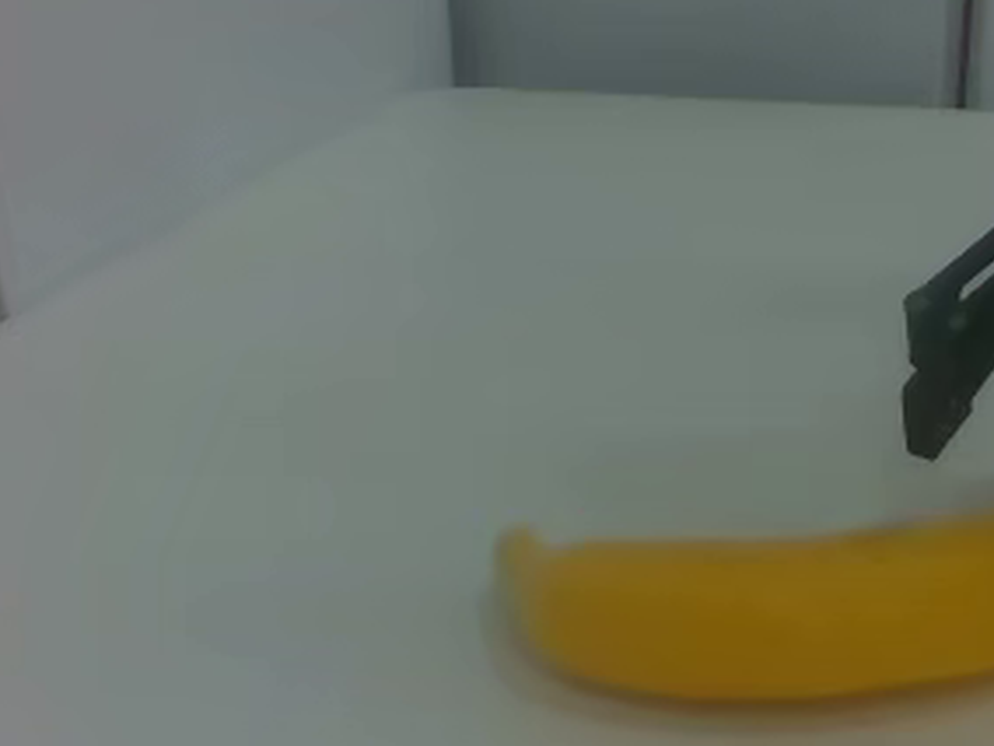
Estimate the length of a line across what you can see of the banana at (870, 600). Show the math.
Actual size ≈ 3.6 cm
Edges: (865, 534), (877, 691)
Size in the image = √((877 - 865)² + (691 - 534)²) = 157 px
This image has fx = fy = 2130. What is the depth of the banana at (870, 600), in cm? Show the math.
Distance = focal length · actual size / size in the image = 2130 · 3.6 / 157 = 48.8 cm
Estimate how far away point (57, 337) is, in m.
0.735
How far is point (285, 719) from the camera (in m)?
0.491
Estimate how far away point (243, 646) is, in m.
0.526
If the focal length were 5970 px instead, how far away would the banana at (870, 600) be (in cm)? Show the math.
Distance = focal length · actual size / size in the image = 5970 · 3.6 / 157 = 136.9 cm
